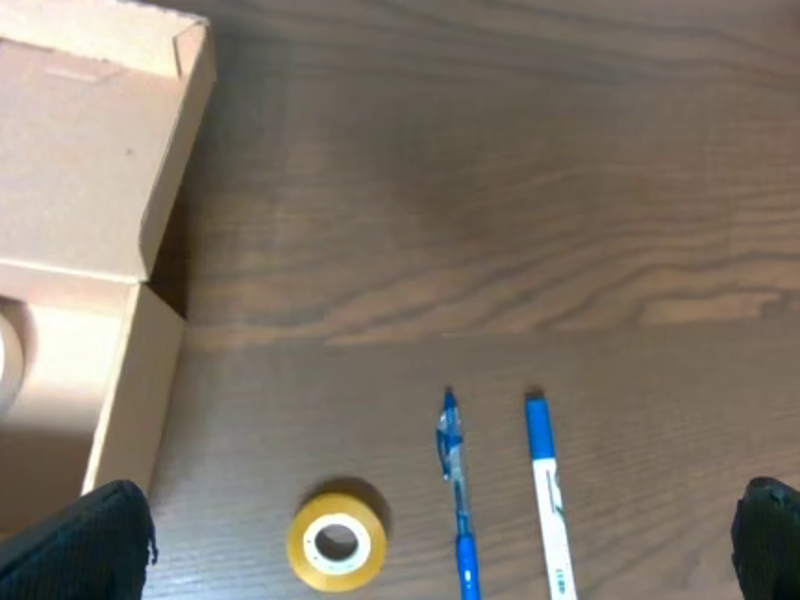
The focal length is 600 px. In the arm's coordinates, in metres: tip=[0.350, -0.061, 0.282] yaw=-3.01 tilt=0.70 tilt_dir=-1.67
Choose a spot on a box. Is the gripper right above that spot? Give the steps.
Box: at (32, 82)
Where the gripper would land: (351, 476)
Gap right in the picture ≈ -0.180 m
Gap up in the picture ≈ 0.200 m
Picture right, in the arm's axes = (cos(yaw), sin(yaw)) = (cos(-3.01), sin(-3.01)) = (-0.991, -0.131)
Picture up, in the arm's axes = (-sin(yaw), cos(yaw)) = (0.131, -0.991)
Move = gap right * picture right + gap up * picture up = -0.180 * (-0.991, -0.131) + 0.200 * (0.131, -0.991) = (0.205, -0.175) m
New position = tip + move = (0.350, -0.061) + (0.205, -0.175) = (0.555, -0.236) m
Distance to move = sqrt(0.205^2 + (-0.175)^2) = 0.270 m
Lined up (within 0.02 m)? 0.270 >= 0.02, so no
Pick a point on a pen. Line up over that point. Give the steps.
Pen: at (449, 437)
Where the gripper would land: (351, 476)
Gap right in the picture ≈ 0.061 m
Gap up in the picture ≈ 0.024 m
Picture right, in the arm's axes = (cos(yaw), sin(yaw)) = (cos(-3.01), sin(-3.01)) = (-0.991, -0.131)
Picture up, in the arm's axes = (-sin(yaw), cos(yaw)) = (0.131, -0.991)
Move = gap right * picture right + gap up * picture up = 0.061 * (-0.991, -0.131) + 0.024 * (0.131, -0.991) = (-0.057, -0.032) m
New position = tip + move = (0.350, -0.061) + (-0.057, -0.032) = (0.293, -0.093) m
Distance to move = sqrt((-0.057)^2 + (-0.032)^2) = 0.065 m
Already lined up (within 0.02 m)? 0.065 >= 0.02, so no
